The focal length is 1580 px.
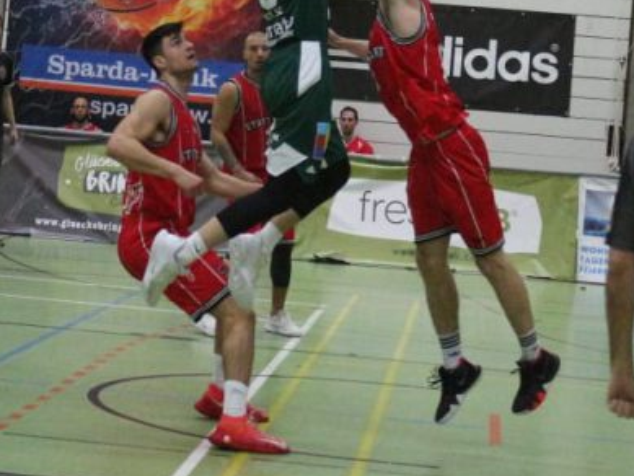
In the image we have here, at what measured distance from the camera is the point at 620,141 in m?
18.9

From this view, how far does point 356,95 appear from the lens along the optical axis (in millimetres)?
19058

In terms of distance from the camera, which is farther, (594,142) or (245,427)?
(594,142)

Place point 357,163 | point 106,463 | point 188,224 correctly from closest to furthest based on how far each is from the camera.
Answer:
point 106,463, point 188,224, point 357,163

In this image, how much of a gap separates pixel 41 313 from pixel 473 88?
371 inches

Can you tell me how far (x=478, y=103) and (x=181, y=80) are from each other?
1231cm

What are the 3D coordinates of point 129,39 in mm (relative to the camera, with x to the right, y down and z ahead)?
(-2283, -2411, 19014)

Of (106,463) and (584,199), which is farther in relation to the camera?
(584,199)

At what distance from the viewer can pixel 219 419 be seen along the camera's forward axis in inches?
285

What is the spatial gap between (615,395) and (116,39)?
50.7 feet

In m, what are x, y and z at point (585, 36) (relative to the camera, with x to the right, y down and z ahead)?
(3.23, -2.42, 18.97)

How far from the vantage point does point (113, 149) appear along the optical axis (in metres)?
6.54

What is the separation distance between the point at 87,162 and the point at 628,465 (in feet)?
34.8

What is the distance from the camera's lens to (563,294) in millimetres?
15415

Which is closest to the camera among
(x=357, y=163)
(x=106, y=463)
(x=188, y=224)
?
(x=106, y=463)

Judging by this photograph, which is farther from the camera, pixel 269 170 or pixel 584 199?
pixel 584 199

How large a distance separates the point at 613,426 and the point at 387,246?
8.57m

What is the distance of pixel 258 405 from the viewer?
7917 millimetres

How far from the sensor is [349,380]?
884 centimetres

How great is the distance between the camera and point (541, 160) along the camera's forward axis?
19025mm

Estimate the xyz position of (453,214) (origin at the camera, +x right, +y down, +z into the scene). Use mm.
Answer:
(609, -108, 7075)

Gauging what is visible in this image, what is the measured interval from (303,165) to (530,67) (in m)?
12.9

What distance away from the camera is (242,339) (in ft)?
21.8
